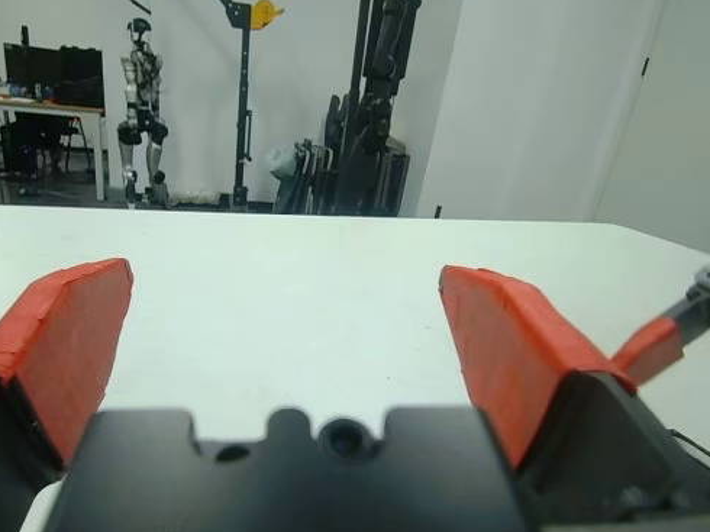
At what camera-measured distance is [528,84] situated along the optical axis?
2.06 metres

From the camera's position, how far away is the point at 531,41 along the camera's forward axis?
2.00 m

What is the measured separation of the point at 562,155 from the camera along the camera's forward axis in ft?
7.28

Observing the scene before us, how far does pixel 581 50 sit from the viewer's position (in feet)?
6.78

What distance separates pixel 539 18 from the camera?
197.7cm

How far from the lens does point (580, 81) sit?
211.3 centimetres

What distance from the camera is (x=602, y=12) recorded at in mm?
2031
